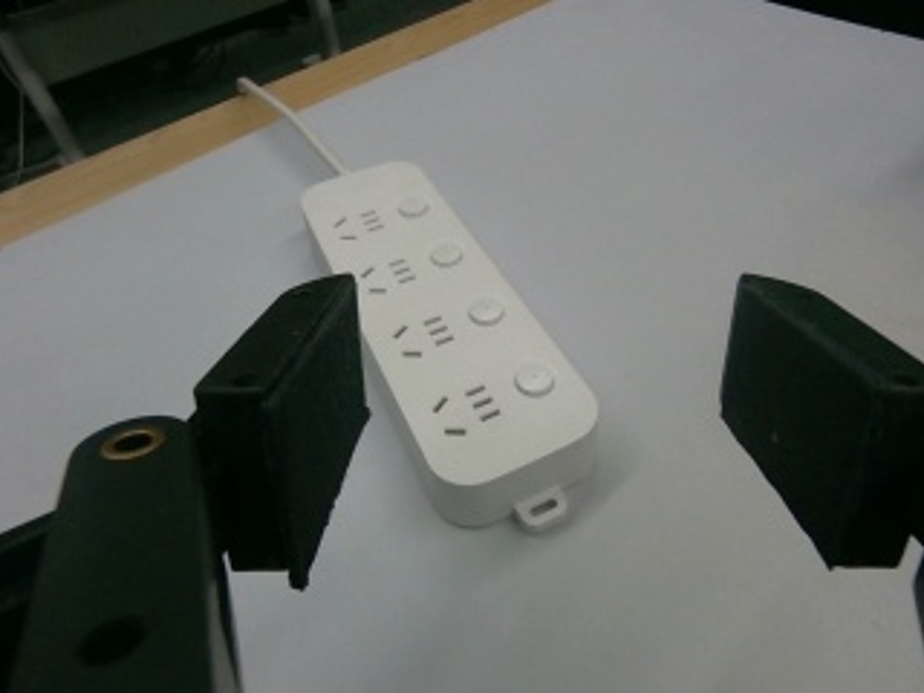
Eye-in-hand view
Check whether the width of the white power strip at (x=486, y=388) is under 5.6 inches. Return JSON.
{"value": true}

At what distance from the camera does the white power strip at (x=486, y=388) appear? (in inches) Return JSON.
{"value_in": 9.6}

